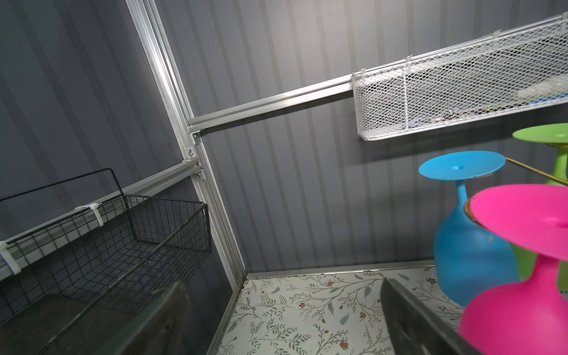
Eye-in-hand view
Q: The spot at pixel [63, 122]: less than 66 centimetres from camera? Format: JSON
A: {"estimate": true}
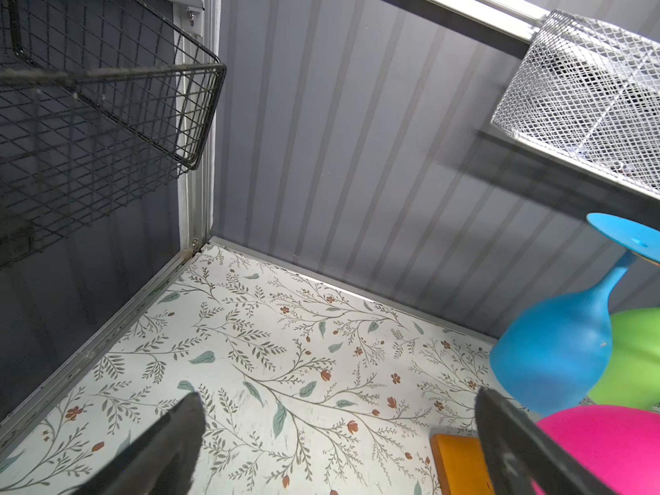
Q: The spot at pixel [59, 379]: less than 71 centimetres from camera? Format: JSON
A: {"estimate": true}
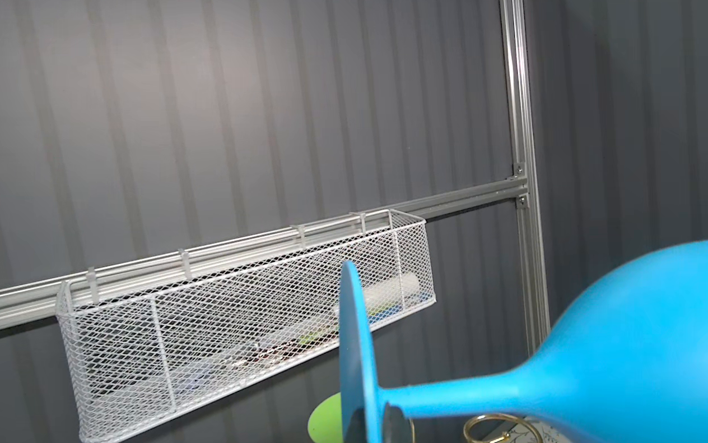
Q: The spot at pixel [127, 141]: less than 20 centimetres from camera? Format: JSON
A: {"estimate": false}
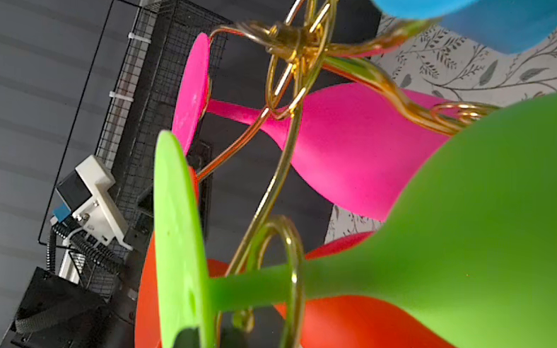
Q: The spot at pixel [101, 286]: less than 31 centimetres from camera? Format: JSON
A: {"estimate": false}
